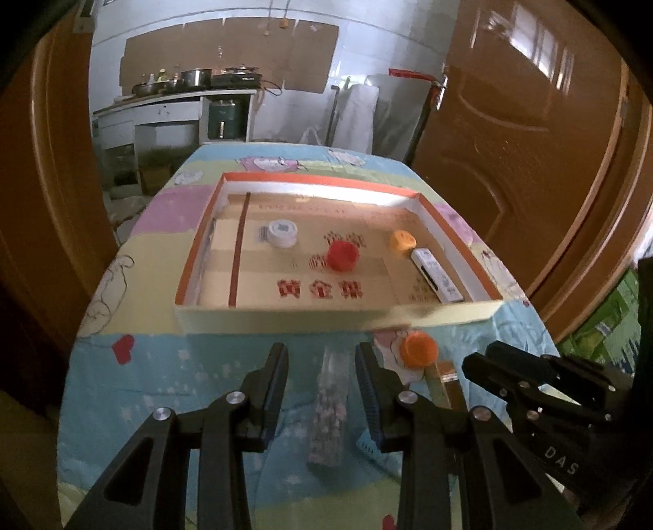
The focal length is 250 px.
With respect to the orange cap seen at (x=418, y=350), the white cap seen at (x=282, y=230) is positioned to the left in the frame.
The side of the image the yellow cap seen at (x=402, y=241) must move toward to reach the white cap seen at (x=282, y=230) is the left.
Toward the red cap seen at (x=343, y=255), the orange cap seen at (x=418, y=350) must move in the image in this vertical direction: up.
Pushing the orange cap seen at (x=418, y=350) to the yellow cap seen at (x=402, y=241) moves it, in depth from the camera, farther
Shifting the red cap seen at (x=343, y=255) onto where the yellow cap seen at (x=402, y=241) is means going, along the camera's axes, 7cm right, 2cm up and 4cm forward.
Sliding the orange cap seen at (x=418, y=350) over to the white cap seen at (x=282, y=230) would move it in the image in this vertical direction: up.
